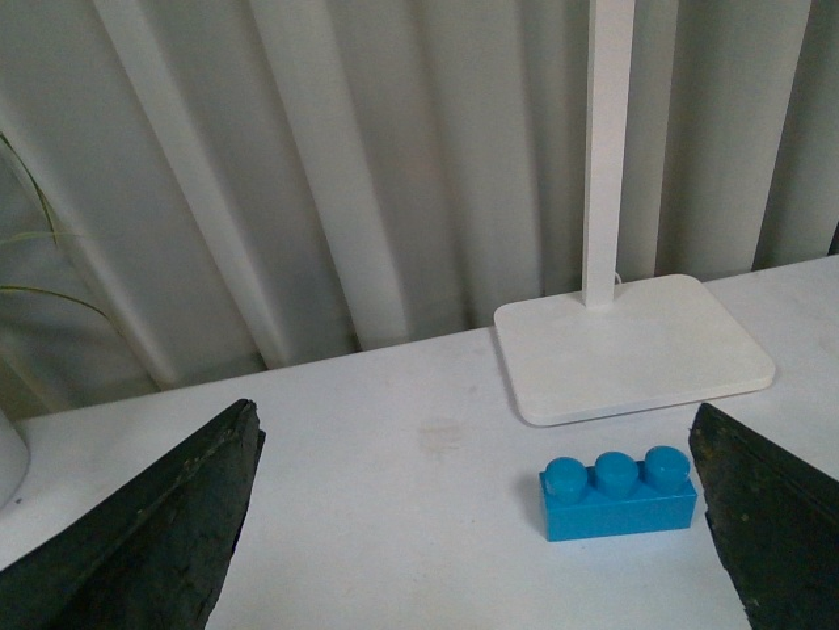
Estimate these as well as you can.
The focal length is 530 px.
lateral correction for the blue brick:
117 mm to the right
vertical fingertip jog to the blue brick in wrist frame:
203 mm down
